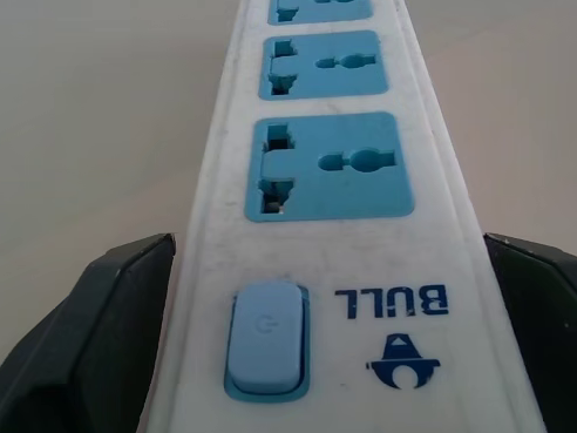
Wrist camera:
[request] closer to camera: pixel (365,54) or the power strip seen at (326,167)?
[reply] the power strip seen at (326,167)
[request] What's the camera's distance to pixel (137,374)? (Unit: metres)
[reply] approximately 0.080 metres
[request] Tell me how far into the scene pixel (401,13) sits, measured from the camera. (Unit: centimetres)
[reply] approximately 13.4 centimetres
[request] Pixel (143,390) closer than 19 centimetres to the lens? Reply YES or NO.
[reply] YES
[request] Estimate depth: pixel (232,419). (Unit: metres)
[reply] approximately 0.063 metres
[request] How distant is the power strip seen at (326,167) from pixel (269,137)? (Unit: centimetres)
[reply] approximately 1.5 centimetres
